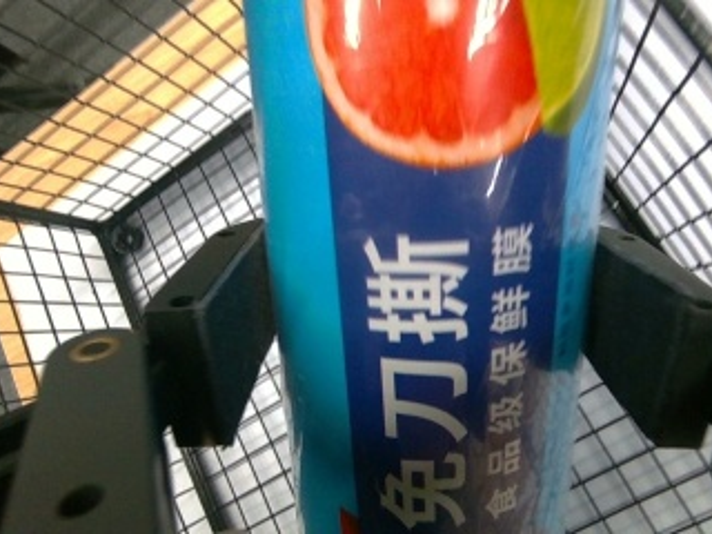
Of pixel <695, 208> and pixel <192, 483>, the more remote from the camera is pixel <192, 483>.
Between pixel <639, 139> and pixel <188, 43>, the nearer to the camera turns out to be pixel <639, 139>.
Pixel <259, 434> is at a depth of 22.7 cm.
Looking through the camera, pixel <45, 212> is about 22.8 cm away.
Pixel <695, 210> has a depth from the camera of 16.2 cm.
The Euclidean distance from pixel <192, 483> to pixel <695, 210> measures 23.8 cm.
